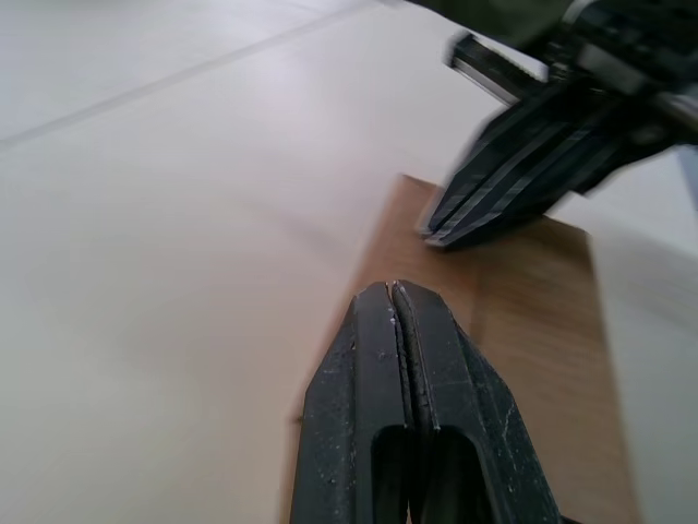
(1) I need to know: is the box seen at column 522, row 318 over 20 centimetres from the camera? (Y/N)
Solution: N
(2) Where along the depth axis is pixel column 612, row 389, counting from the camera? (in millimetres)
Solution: Roughly 110 millimetres
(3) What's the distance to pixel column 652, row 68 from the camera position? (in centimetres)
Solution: Roughly 13.4 centimetres
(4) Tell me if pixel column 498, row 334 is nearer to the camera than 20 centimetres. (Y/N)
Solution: Y
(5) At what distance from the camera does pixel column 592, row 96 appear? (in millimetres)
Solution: Roughly 132 millimetres
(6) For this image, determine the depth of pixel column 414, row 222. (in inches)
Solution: Roughly 5.5 inches
